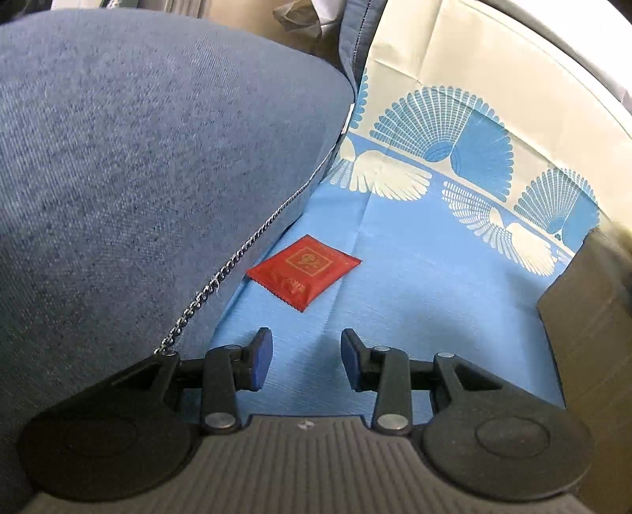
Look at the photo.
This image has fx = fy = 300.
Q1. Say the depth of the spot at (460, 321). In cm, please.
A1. 23.0cm

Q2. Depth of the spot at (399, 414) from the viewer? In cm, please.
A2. 6.1cm

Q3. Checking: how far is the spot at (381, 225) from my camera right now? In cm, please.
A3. 32.5cm

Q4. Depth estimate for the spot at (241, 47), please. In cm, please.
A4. 12.4cm

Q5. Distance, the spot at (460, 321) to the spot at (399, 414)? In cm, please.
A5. 20.3cm

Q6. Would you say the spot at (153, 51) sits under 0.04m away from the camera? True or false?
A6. false

